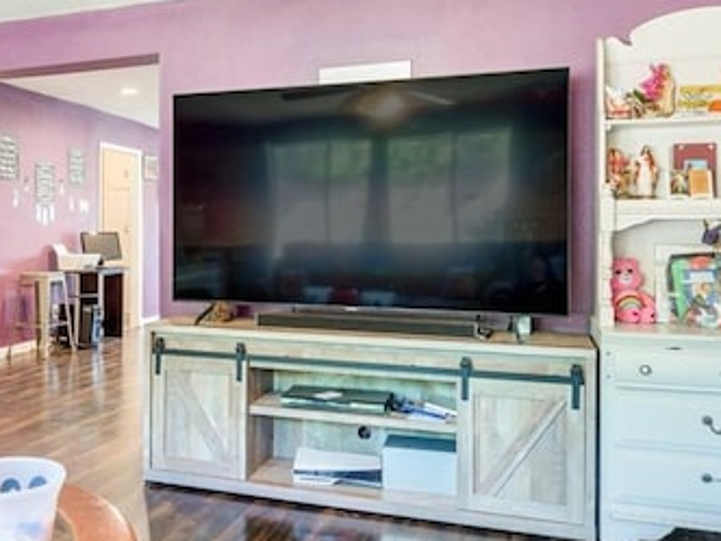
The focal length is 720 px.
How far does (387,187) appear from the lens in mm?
3068

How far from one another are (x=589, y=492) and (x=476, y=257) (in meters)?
0.93

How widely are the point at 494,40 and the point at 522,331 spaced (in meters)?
1.28

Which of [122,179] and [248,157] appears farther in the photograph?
[122,179]

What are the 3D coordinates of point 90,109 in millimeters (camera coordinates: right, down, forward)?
(-2812, -1671, 7083)

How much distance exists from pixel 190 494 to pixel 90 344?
364 centimetres

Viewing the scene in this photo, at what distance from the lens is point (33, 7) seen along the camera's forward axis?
3613 mm

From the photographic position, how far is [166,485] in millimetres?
3179

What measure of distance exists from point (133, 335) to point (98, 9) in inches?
164

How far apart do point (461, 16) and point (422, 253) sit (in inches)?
43.4

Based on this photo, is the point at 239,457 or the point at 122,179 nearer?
the point at 239,457

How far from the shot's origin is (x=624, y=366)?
2739mm

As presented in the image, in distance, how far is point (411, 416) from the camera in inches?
117

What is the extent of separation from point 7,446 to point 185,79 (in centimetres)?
210

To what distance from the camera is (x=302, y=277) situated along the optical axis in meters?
3.19

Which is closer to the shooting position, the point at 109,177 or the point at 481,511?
the point at 481,511

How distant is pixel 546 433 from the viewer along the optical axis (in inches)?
111

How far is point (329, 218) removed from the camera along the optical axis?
3.14 metres

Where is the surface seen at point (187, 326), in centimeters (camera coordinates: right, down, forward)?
(-78, 25, 316)

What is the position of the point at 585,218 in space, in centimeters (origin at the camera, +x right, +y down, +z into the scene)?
(92, -23, 319)

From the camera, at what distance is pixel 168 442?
3163 millimetres
